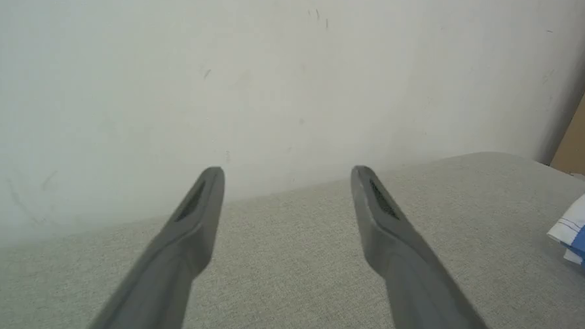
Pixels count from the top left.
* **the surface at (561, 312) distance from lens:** 25.9 cm.
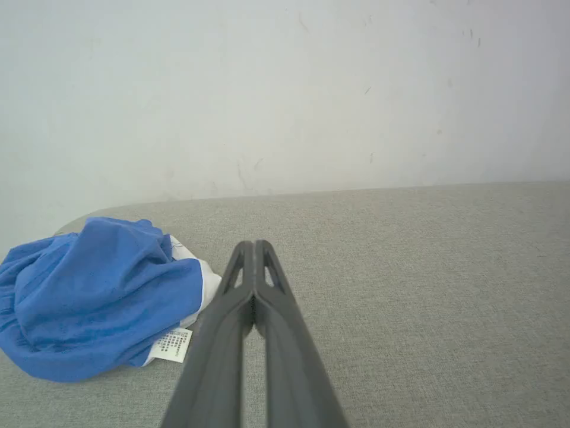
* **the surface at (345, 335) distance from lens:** 24.2 cm.
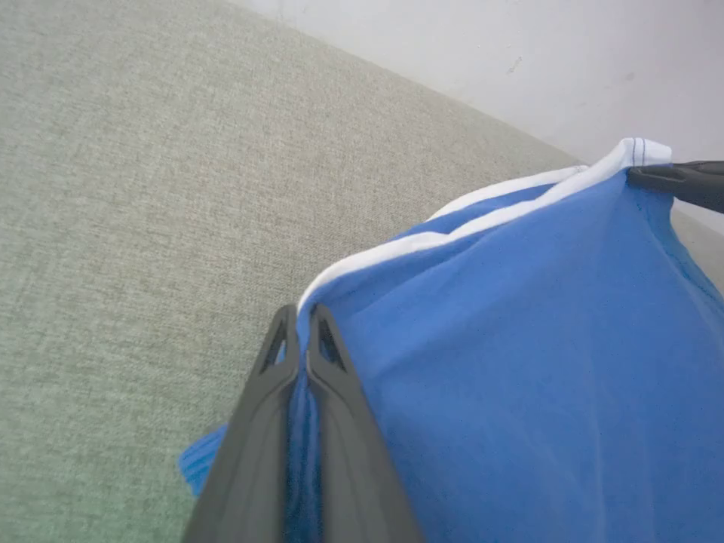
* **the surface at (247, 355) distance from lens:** 11.7 cm.
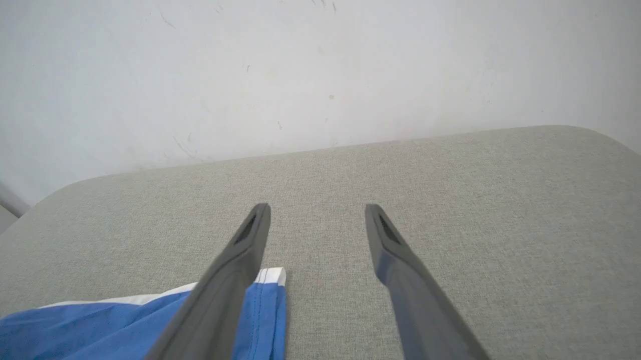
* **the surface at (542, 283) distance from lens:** 19.6 cm.
